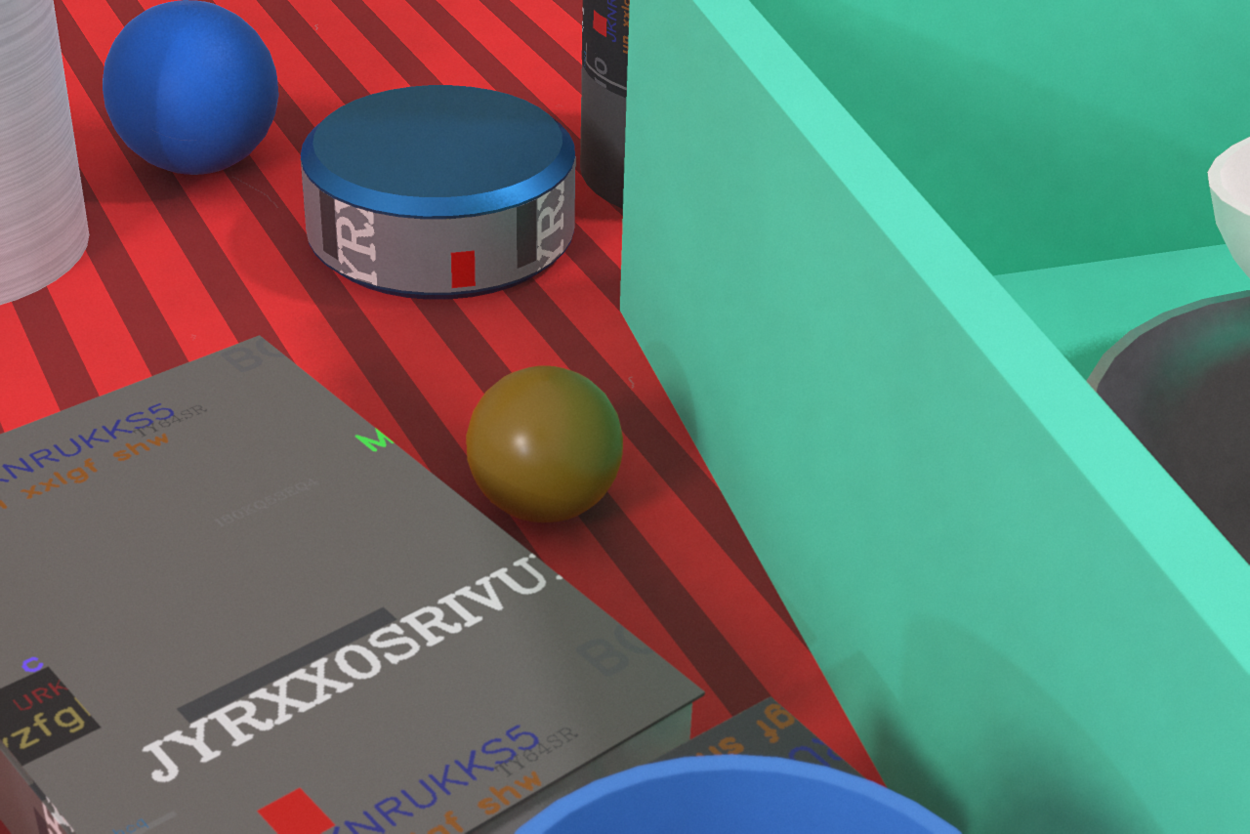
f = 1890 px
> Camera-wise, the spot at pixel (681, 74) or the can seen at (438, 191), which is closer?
spot at pixel (681, 74)
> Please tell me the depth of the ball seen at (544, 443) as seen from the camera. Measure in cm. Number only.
46.0
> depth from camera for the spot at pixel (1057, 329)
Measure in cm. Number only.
56.4
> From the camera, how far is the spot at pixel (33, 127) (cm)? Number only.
54.8
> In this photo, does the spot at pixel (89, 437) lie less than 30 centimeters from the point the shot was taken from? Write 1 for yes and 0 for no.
0
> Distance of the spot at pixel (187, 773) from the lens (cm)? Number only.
37.0
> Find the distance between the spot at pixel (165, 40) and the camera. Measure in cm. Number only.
59.8
